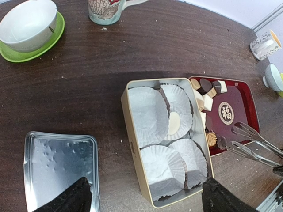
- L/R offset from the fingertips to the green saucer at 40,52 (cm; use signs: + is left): +19.4
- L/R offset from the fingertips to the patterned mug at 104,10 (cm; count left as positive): +8.5
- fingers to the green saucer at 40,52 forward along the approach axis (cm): 17.2
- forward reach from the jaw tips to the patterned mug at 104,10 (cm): 23.6
